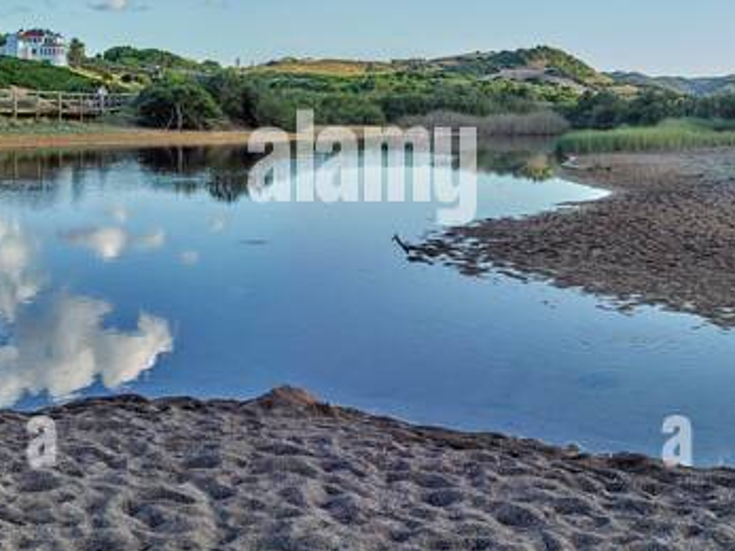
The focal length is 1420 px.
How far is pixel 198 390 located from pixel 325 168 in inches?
1280

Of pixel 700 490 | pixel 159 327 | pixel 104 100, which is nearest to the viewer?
pixel 700 490

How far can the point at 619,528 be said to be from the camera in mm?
6492

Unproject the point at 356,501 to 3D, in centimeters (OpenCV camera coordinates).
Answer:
(-5, 107, 675)

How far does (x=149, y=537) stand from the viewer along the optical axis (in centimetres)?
603

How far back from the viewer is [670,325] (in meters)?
14.0

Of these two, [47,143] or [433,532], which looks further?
[47,143]

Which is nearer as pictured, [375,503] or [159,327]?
[375,503]

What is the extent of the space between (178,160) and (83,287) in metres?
31.0

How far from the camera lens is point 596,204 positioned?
26.7 metres

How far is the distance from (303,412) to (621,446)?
2.05 meters

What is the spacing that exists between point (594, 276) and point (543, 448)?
9194mm

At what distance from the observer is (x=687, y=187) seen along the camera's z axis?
31.0 meters

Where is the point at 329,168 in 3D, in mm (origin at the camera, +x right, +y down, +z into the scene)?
(-1181, -3261, 43198)

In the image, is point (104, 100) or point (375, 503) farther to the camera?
point (104, 100)

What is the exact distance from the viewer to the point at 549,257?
1937 cm

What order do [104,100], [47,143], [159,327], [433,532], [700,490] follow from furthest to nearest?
[104,100] > [47,143] > [159,327] > [700,490] > [433,532]

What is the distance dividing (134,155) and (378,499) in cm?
4430

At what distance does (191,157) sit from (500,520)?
142ft

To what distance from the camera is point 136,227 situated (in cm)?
2421

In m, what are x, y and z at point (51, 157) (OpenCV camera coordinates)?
(-10.64, -3.96, 47.69)

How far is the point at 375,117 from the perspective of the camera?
79832mm

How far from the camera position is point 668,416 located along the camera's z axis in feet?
32.9
